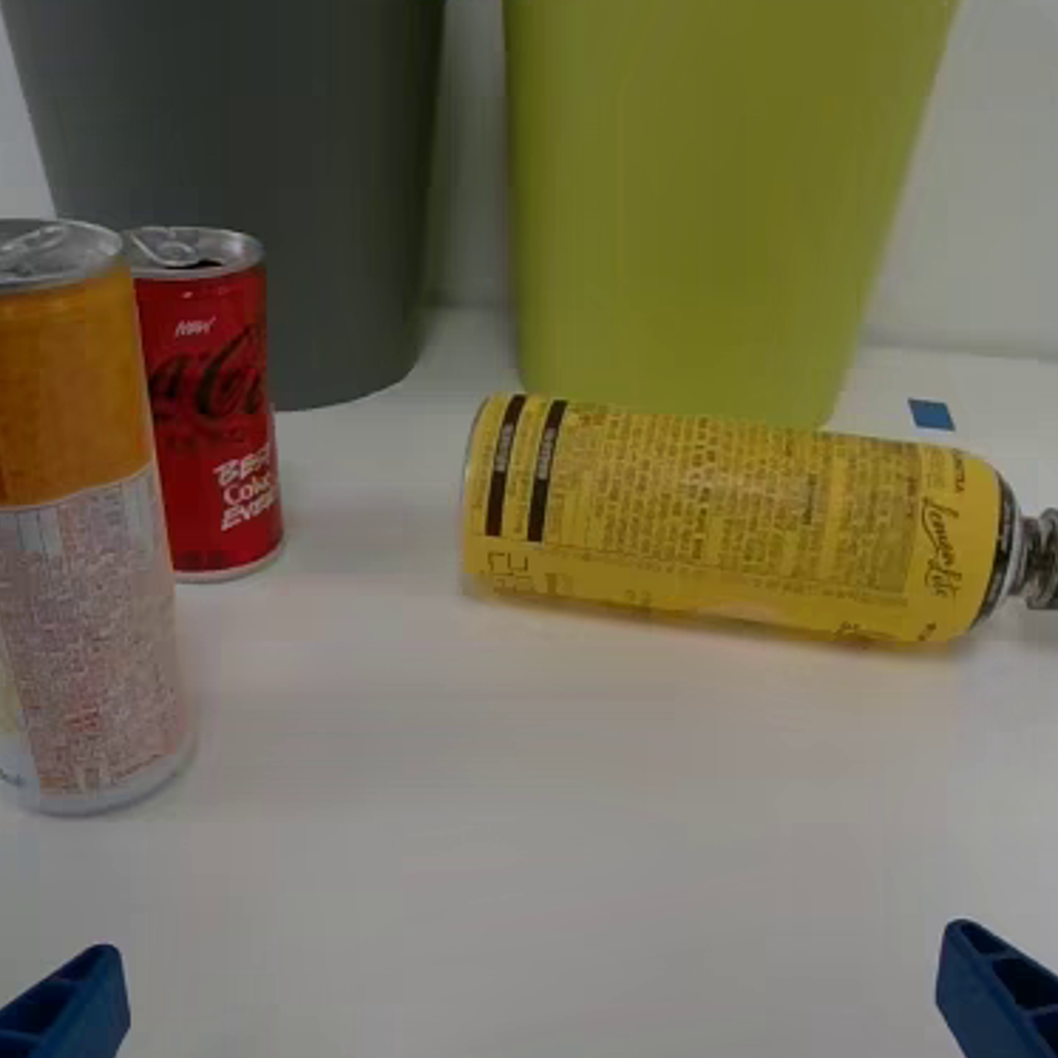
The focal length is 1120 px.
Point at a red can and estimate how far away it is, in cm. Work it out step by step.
Position in the image: (211, 401)
Edges: (191, 229), (241, 572)
Size in the image = √((241 - 191)² + (572 - 229)²) = 347 px
Real size ≈ 11.0 cm
Distance from the camera = focal length × real size / size in the image = 1120 × 11.0 / 347 = 35.5 cm
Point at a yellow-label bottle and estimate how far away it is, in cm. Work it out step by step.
Position in the image: (747, 520)
Edges: (782, 631), (806, 433)
Size in the image = √((806 - 782)² + (631 - 433)²) = 199 px
Real size ≈ 6.2 cm
Distance from the camera = focal length × real size / size in the image = 1120 × 6.2 / 199 = 34.9 cm
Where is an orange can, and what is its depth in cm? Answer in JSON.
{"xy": [35, 509], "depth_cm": 23.1}
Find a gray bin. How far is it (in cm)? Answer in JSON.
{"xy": [205, 80], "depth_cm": 40.4}
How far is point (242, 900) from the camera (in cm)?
25.9
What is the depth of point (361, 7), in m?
0.416
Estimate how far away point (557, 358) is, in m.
0.503
